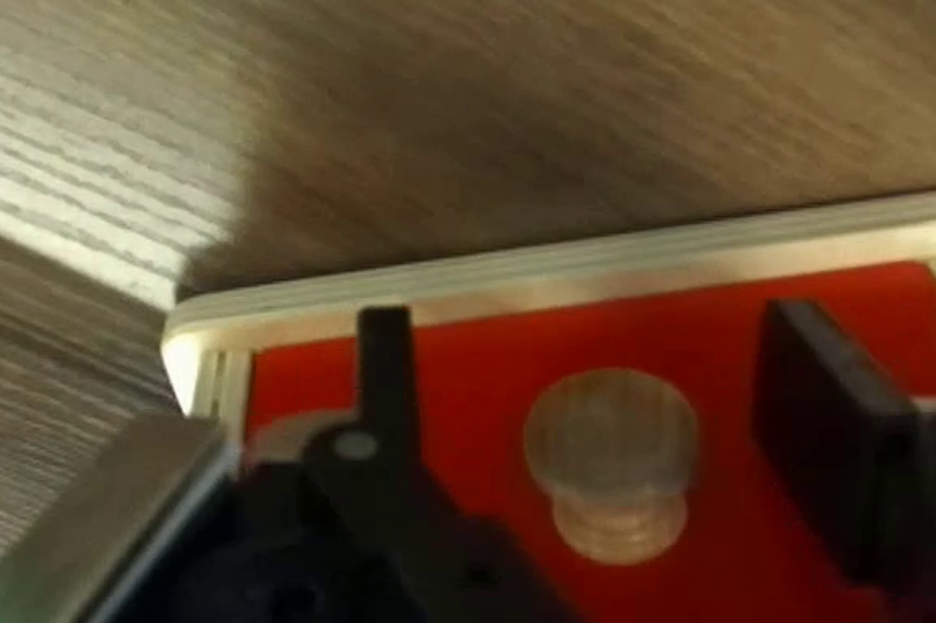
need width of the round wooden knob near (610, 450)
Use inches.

1 in.

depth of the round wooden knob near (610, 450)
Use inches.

7 in.

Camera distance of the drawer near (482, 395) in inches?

8 in.

